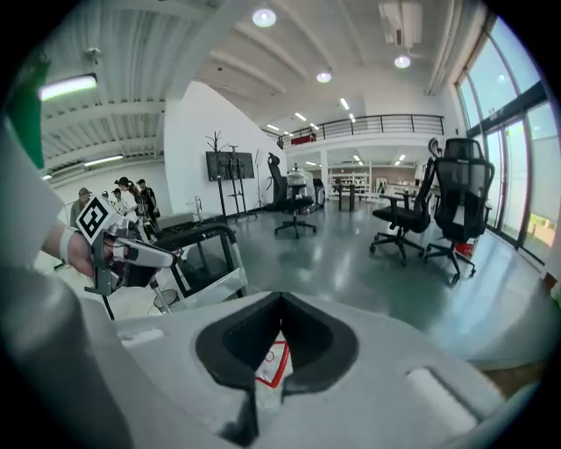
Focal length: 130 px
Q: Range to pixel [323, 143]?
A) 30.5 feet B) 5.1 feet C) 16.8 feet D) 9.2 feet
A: C) 16.8 feet
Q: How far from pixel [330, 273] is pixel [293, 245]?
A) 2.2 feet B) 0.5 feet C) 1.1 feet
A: A) 2.2 feet
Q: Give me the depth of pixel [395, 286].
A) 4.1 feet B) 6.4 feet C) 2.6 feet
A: C) 2.6 feet
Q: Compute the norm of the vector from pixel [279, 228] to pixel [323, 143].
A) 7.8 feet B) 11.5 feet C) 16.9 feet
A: C) 16.9 feet
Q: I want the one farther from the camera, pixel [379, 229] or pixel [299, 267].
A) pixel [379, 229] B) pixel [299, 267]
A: A) pixel [379, 229]
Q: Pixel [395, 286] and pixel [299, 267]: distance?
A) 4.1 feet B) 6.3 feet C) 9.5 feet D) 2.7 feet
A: D) 2.7 feet
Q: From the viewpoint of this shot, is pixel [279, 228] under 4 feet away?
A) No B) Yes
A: A) No
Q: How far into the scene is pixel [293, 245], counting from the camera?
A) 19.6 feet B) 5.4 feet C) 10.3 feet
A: B) 5.4 feet
